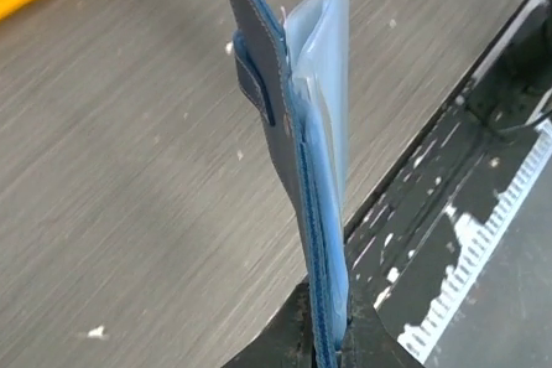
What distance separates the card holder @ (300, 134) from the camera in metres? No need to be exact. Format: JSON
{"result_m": 0.12}
